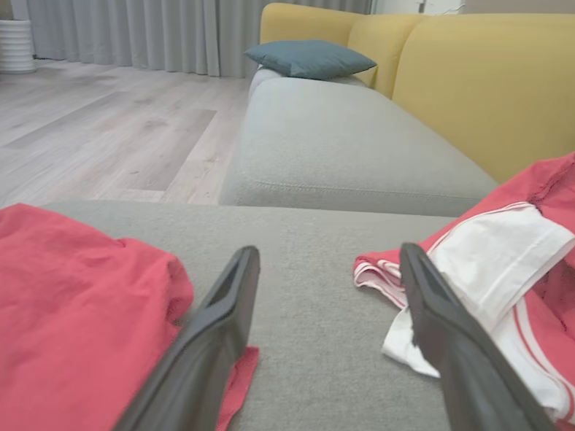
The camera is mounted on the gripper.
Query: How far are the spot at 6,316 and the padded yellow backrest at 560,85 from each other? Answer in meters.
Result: ~0.83 meters
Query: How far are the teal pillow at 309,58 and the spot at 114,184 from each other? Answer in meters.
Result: ~0.96 meters
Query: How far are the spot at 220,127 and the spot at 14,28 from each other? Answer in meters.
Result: ~1.87 meters
